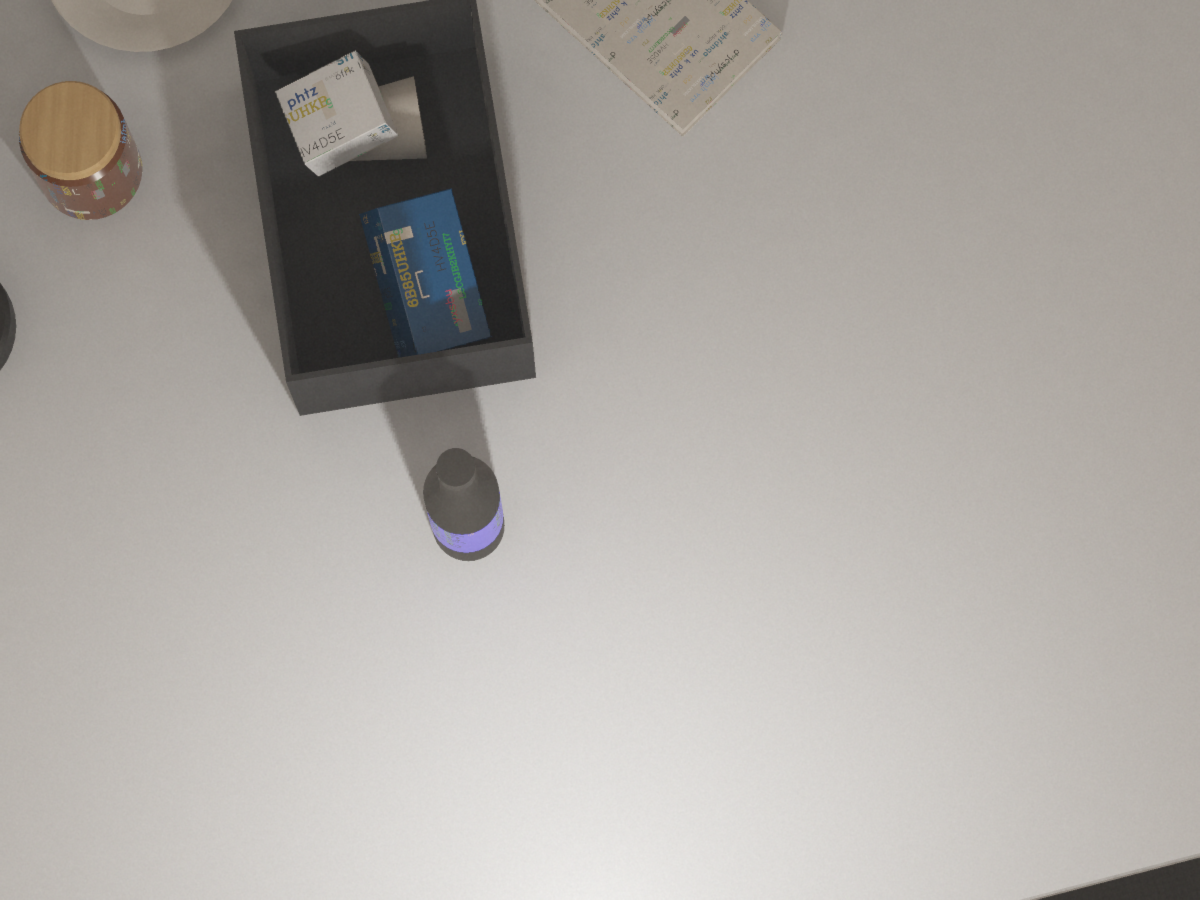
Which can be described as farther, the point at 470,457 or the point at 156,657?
the point at 156,657

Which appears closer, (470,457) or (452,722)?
(470,457)

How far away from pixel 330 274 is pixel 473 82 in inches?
8.15

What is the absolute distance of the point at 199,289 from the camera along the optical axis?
2.823 m

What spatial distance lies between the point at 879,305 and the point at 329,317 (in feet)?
1.516

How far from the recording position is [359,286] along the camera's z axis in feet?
9.252

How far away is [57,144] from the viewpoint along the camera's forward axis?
8.936ft

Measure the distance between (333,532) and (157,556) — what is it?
147 millimetres

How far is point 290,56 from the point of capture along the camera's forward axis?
2812 millimetres

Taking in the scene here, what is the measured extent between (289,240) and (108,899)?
56.9cm

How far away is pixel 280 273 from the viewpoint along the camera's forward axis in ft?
9.061

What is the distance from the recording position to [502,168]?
8.923 ft

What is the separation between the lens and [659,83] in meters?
2.839

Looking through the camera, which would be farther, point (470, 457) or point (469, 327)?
point (469, 327)

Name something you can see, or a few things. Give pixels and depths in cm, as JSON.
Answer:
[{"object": "box", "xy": [425, 274], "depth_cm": 272.3}, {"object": "jar", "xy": [80, 150], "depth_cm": 272.3}]

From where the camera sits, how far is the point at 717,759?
2736 millimetres

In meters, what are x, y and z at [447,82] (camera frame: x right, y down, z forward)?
(-0.130, -0.313, 2.859)

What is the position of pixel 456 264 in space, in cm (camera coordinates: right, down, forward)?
(-11.7, -15.1, 273.0)
